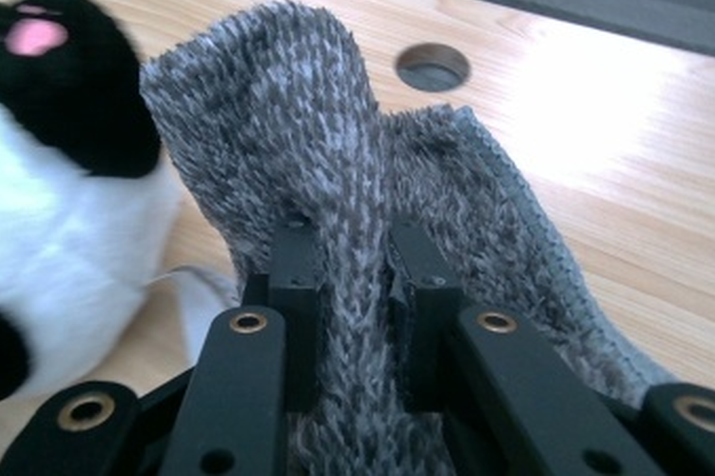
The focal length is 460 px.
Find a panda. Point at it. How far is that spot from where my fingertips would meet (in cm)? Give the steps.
Where the fingertips would meet: at (343, 249), depth: about 11.2 cm
Panda: at (20, 196), depth: about 15.5 cm
Ahead = object depth - fingertip depth = 15.5 - 11.2 = 4.3 cm
Right of the fingertips: about -10.7 cm
Down from the fingertips: about -1.5 cm
Total distance = sqrt(ahead^2 + right^2 + down^2) = sqrt(4.3^2 + (-10.7)^2 + (-1.5)^2) = 11.6 cm
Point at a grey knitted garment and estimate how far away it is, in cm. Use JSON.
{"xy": [283, 144], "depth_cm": 9.1}
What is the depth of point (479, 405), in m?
0.062
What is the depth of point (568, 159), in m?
0.260
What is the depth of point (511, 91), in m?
0.290
